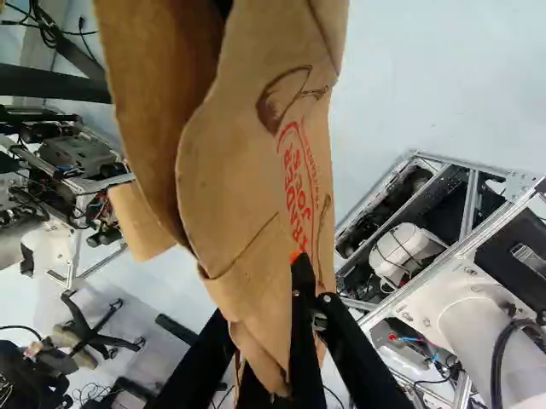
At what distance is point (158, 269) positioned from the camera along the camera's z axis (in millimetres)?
1223

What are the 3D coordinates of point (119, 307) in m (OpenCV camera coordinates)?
(-1.082, 0.638, 1.332)

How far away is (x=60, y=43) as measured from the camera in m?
0.81

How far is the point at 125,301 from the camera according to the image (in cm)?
135.8

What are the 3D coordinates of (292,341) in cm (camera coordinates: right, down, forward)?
(0.5, 6.4, 10.0)

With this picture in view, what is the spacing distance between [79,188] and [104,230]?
0.42 meters

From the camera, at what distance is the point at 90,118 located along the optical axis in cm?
93.6

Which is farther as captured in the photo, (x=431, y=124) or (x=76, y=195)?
(x=431, y=124)

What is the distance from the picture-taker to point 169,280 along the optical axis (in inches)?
49.09

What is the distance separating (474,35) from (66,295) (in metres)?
2.52

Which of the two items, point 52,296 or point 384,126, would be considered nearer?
point 384,126

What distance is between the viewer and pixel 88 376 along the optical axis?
1806mm

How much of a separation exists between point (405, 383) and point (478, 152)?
90.8 cm

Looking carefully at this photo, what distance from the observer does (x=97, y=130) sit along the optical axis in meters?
0.95

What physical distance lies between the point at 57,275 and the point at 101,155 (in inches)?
19.41

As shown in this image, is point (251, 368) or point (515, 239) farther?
point (515, 239)

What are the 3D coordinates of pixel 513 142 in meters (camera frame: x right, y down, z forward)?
(0.938, -0.279, 0.796)

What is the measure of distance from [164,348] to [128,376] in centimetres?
65.8

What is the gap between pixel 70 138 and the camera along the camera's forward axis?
31.39 inches

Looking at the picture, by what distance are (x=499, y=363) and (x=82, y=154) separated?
1270mm

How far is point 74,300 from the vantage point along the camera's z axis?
55.83 inches

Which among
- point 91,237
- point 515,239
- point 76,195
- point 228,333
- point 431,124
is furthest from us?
point 91,237

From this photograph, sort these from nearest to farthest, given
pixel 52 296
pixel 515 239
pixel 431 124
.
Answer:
pixel 515 239 → pixel 431 124 → pixel 52 296
